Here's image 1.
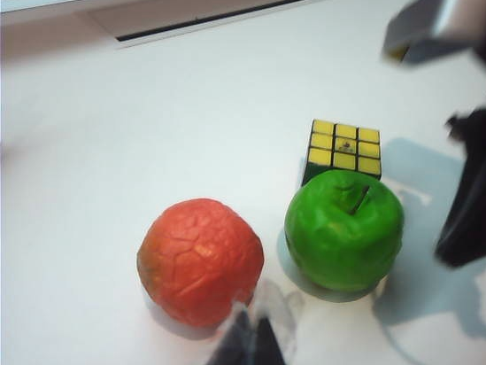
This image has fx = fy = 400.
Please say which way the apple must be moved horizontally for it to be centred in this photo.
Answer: left
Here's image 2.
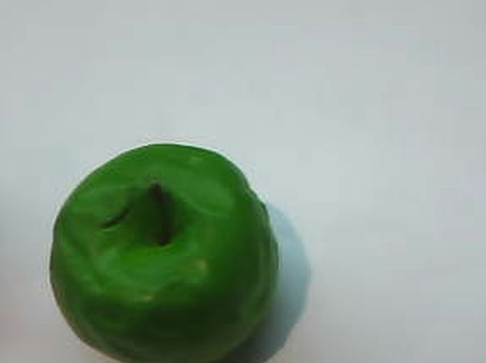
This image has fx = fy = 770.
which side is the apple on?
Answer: left
